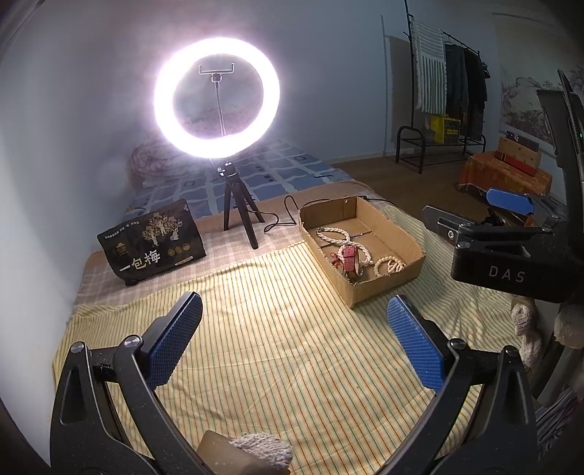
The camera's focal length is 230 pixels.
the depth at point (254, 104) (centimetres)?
41.1 cm

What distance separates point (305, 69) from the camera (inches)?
58.8 in

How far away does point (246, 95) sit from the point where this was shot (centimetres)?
39.6 cm

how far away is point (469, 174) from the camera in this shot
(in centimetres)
128.1 cm

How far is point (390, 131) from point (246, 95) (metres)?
2.118 m

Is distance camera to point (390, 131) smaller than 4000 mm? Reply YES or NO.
YES

